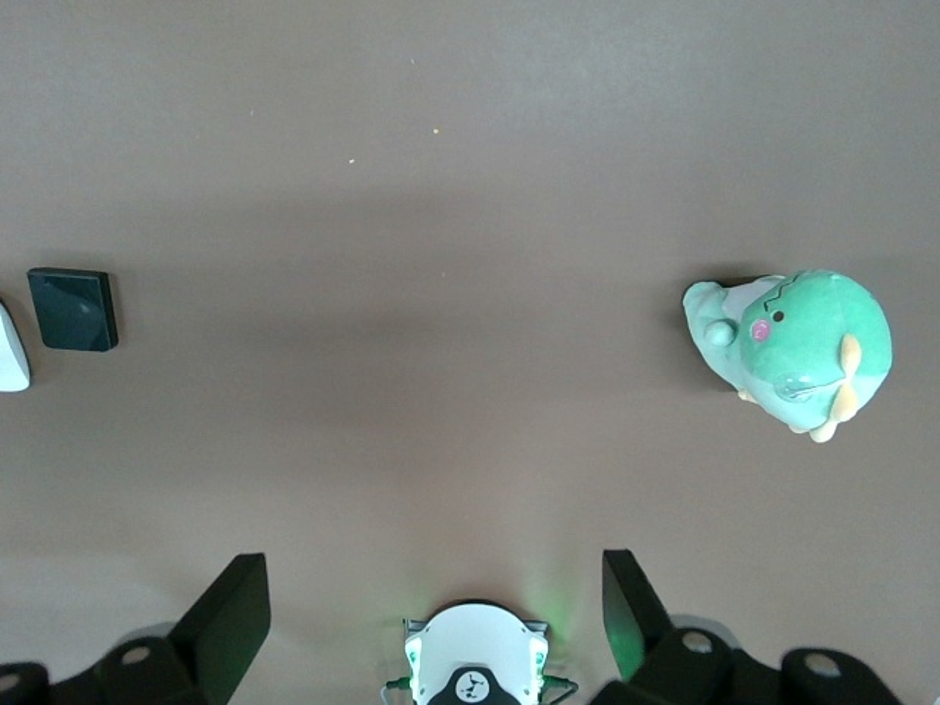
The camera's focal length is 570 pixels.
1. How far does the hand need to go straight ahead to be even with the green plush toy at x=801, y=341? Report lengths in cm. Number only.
24.8
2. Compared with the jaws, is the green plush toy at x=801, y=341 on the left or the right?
right
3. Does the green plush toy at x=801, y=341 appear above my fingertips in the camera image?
yes
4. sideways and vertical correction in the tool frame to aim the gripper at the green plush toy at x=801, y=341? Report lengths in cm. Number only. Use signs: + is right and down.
(25.0, -4.1)
